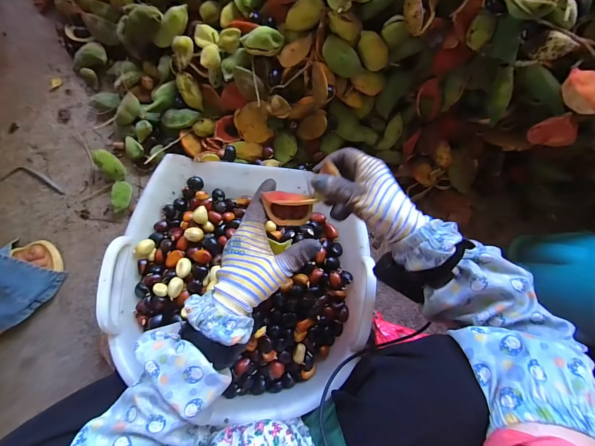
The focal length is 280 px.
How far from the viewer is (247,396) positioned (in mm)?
460

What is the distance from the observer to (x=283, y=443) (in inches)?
13.81

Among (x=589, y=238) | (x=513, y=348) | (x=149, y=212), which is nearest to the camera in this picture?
(x=513, y=348)

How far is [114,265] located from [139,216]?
9.0 cm

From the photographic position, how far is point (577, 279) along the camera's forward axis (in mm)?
503

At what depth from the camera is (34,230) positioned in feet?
1.90

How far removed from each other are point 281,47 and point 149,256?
0.42 meters

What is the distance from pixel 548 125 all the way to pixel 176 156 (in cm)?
62.9

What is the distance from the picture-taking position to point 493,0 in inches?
15.27

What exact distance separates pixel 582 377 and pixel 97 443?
42.2 centimetres

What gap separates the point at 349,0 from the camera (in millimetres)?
407

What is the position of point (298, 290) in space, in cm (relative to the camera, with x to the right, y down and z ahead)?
(0.2, 11.3, 46.4)

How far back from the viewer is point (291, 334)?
457mm

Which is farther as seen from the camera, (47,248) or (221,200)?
(47,248)

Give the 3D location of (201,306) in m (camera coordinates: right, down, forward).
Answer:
(-0.100, 0.088, 0.290)

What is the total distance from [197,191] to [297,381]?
1.250 feet

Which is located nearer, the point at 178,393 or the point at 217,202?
the point at 178,393

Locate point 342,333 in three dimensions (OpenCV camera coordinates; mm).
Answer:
(79, 193, 484)

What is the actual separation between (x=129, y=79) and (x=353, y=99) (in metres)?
0.44

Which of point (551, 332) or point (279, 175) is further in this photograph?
point (279, 175)

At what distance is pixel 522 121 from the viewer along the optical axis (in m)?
0.51

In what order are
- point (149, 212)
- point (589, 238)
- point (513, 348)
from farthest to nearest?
point (589, 238) → point (149, 212) → point (513, 348)

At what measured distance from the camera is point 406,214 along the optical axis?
0.30m
